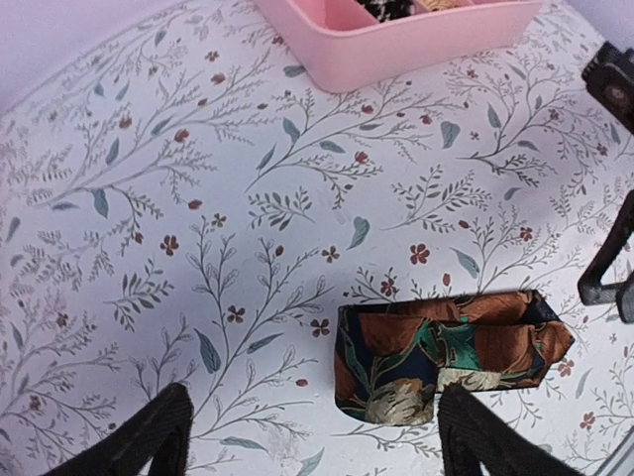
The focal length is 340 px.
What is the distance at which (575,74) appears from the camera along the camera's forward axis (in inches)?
12.64

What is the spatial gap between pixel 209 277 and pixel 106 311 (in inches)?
3.86

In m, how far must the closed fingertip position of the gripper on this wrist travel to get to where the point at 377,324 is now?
0.086

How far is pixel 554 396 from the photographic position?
0.690 feet

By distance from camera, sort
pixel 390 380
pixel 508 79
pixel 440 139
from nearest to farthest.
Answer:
pixel 390 380, pixel 440 139, pixel 508 79

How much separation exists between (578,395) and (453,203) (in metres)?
0.208

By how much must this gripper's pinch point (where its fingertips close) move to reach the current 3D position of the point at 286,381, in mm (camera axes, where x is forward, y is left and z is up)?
(130, 20, -53)

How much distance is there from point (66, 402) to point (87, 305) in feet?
0.297

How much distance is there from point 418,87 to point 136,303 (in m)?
0.323

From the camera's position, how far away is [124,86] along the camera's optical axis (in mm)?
315

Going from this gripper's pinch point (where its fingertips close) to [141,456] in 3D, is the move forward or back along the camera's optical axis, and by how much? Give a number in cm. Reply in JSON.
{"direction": "back", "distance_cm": 3.9}

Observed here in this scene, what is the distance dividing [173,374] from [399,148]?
260 mm

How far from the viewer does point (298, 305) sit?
0.789ft

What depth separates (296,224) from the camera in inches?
10.23

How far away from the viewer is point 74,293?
0.244 metres

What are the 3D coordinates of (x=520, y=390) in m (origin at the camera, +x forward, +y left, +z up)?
(0.214, -0.164, -0.125)

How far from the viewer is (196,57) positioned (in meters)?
0.324

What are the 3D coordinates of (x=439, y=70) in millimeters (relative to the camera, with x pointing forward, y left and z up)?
(311, -131, 170)

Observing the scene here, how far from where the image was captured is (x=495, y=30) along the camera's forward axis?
28.2 cm

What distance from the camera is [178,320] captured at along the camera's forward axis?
23.8 centimetres

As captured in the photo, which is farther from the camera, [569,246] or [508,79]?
[508,79]

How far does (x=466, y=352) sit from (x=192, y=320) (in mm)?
201

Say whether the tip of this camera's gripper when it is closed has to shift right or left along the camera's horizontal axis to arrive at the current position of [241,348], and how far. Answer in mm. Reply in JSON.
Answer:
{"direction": "left", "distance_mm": 53}

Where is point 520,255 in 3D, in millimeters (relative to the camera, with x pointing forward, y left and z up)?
(249, -174, -19)

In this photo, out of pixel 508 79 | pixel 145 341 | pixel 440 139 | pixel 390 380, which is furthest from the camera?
pixel 508 79

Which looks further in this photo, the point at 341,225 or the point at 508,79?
the point at 508,79

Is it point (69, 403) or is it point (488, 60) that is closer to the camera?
point (69, 403)
